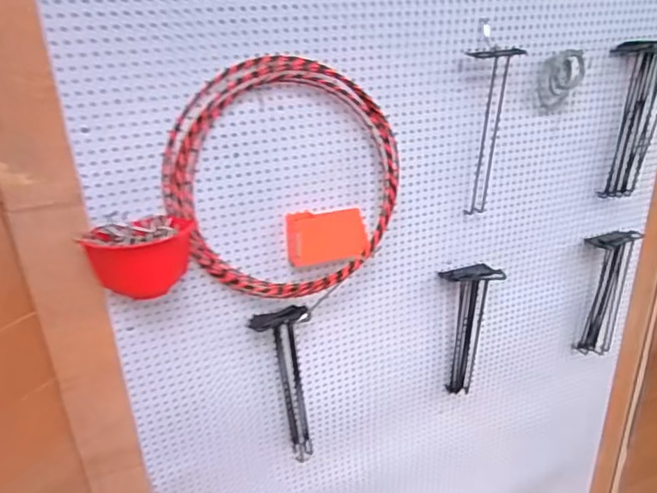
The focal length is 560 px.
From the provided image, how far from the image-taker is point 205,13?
2.666 feet

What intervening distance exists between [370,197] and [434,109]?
0.637ft

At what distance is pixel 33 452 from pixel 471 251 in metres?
0.864

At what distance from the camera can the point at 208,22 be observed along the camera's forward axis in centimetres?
81.9

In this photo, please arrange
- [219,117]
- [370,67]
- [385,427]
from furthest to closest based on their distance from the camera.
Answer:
[385,427] > [370,67] > [219,117]

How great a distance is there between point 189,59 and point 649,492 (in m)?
2.214

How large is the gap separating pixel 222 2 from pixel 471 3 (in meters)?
0.425

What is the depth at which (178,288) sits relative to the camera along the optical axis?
919 millimetres

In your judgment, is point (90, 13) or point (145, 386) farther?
point (145, 386)

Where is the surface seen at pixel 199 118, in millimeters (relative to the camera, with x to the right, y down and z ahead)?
(-191, -189, 844)

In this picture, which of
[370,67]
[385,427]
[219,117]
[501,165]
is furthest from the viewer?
[385,427]

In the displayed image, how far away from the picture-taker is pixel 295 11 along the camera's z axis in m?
0.860

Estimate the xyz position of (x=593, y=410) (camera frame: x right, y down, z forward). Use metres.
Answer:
(0.727, 0.453, 1.518)

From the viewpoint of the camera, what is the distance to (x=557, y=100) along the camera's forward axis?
1.103 metres

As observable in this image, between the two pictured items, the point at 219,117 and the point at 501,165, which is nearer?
the point at 219,117

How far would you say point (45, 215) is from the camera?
819 millimetres

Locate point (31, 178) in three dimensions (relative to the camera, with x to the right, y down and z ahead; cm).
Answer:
(-41.8, -9.5, 79.8)

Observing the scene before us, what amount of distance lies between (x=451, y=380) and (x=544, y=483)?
0.575m

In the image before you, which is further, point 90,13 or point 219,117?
point 219,117

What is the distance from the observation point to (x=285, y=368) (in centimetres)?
103.2

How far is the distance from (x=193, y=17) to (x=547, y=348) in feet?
3.519

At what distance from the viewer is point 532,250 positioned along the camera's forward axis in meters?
1.222

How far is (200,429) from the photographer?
3.399 feet
